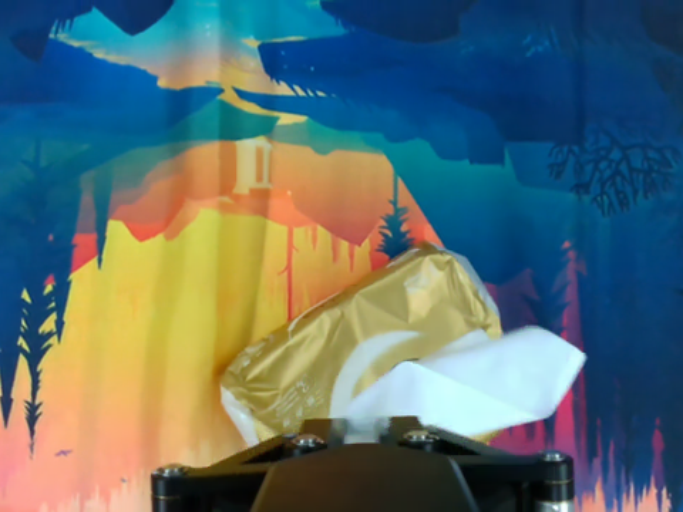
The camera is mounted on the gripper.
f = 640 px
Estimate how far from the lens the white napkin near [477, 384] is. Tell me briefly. About 0.263 m.
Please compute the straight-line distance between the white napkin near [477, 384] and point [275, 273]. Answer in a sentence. My estimate is 0.133 m.
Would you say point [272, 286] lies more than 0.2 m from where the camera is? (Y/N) Y
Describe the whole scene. A gold plastic pack of tissues with a white tissue sticking out lies on a colorful printed cloth. The cloth shows a stylized landscape with blue, teal, orange and yellow shapes and dark trees. A dark gripper is visible at the bottom edge.
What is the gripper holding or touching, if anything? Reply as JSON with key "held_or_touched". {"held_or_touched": "white tissue from a gold pack"}
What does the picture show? A black gripper is at a gold tissue pack with a white tissue sticking out, on a cloth printed with a colorful landscape.
